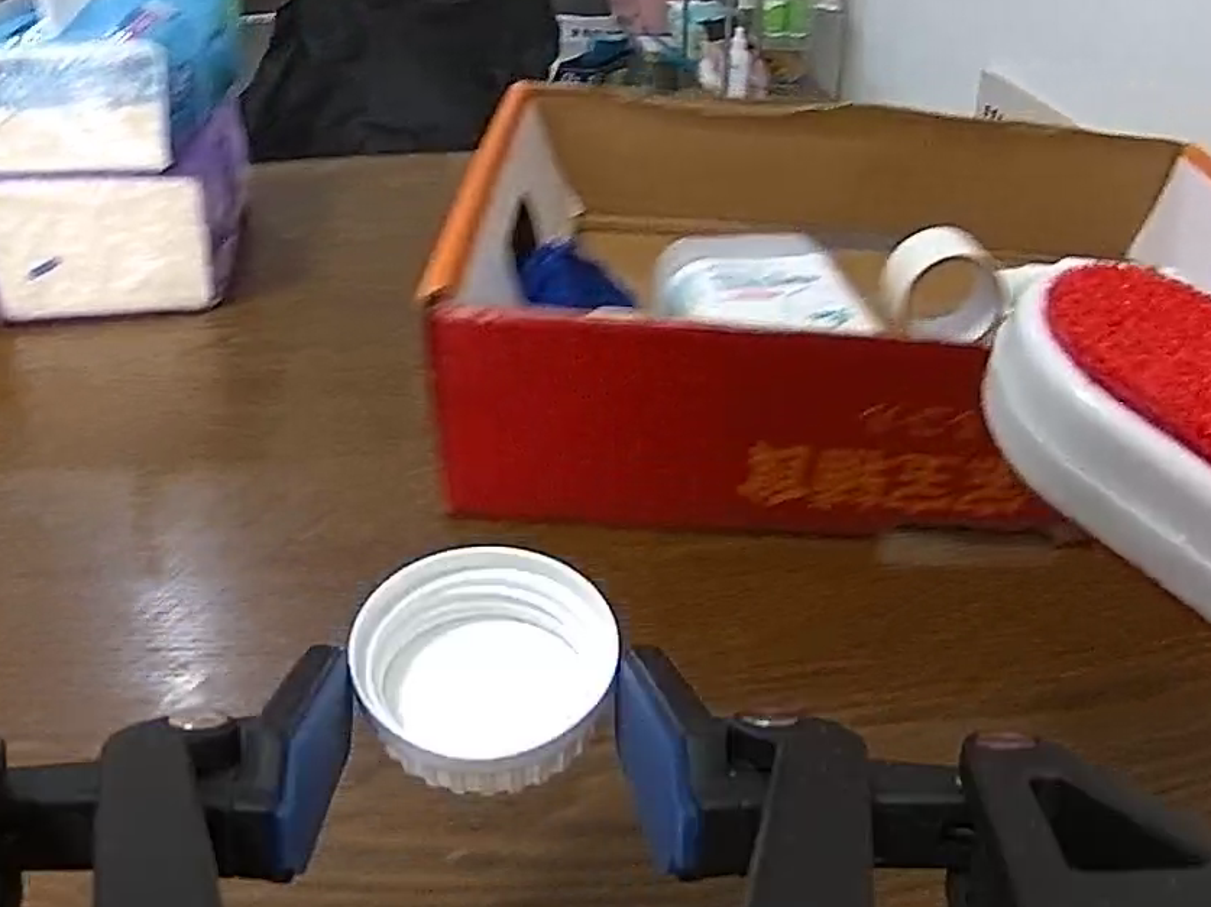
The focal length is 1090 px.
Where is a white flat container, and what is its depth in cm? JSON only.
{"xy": [747, 282], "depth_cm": 35.2}
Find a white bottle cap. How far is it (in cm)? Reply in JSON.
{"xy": [485, 683], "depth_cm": 15.5}
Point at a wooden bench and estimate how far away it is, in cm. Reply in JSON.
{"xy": [58, 514], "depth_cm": 32.7}
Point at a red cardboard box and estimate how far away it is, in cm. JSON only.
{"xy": [712, 428], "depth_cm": 29.1}
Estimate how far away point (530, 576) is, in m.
0.164
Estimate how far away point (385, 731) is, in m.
0.145
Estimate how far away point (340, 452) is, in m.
0.356
